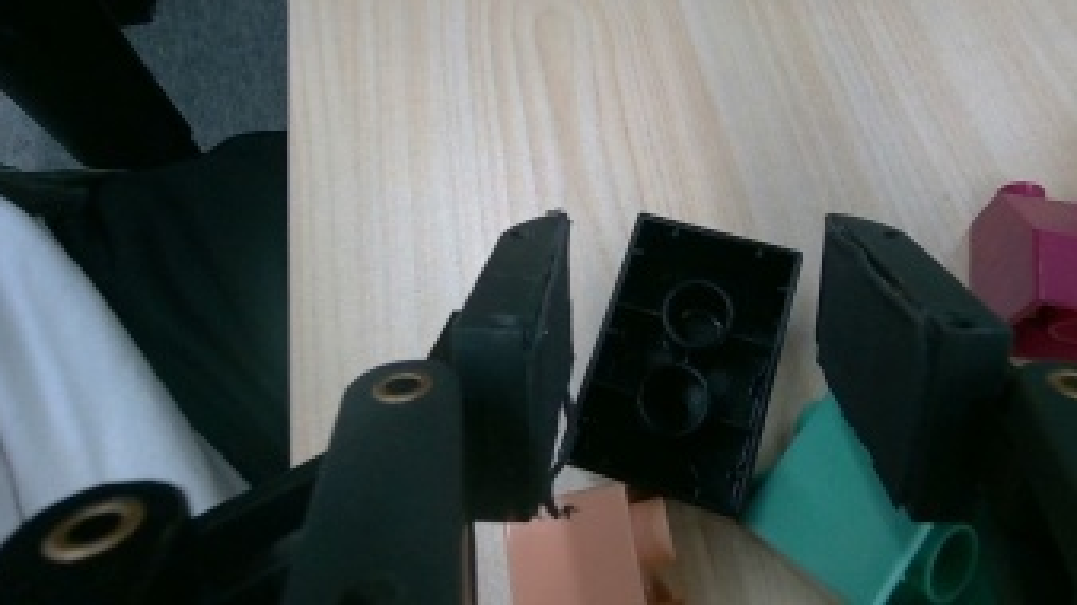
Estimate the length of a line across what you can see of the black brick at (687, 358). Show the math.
Physical size ≈ 4.6 cm
Edges: (649, 488), (724, 235)
Size in pixels = sqrt((724 - 649)^2 + (488 - 235)^2) = 264 px
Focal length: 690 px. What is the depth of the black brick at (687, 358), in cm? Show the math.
Distance = focal length * physical size / size in pixels = 690 * 4.6 / 264 = 12.0 cm
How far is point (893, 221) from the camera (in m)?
0.153
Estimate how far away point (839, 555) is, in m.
0.104
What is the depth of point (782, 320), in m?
0.114
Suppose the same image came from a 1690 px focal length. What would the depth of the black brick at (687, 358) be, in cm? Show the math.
Distance = focal length * physical size / size in pixels = 1690 * 4.6 / 264 = 29.4 cm
